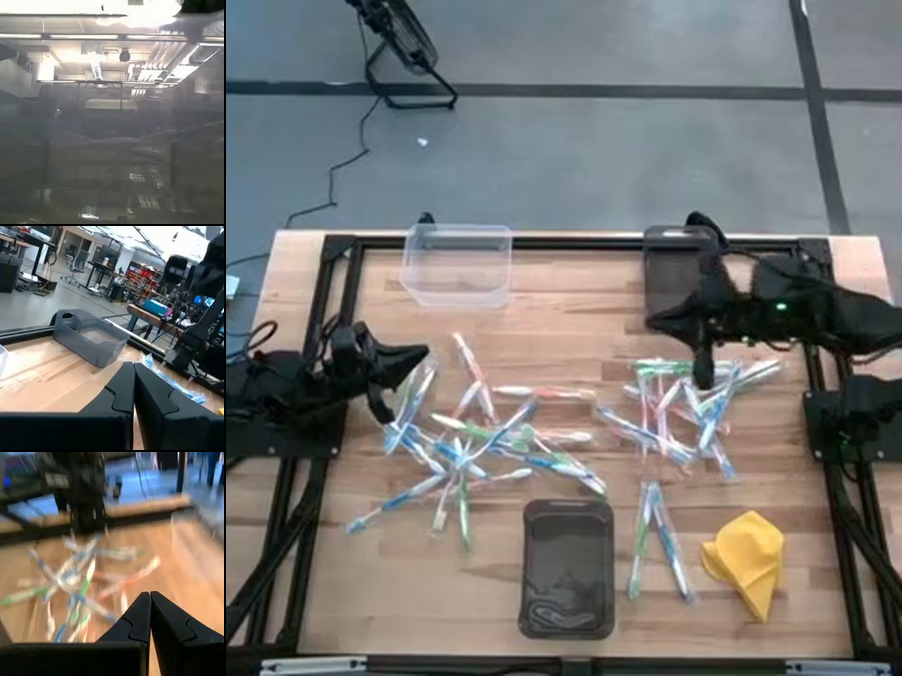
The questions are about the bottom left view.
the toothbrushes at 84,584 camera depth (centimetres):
46.7
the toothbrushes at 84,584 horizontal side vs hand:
left
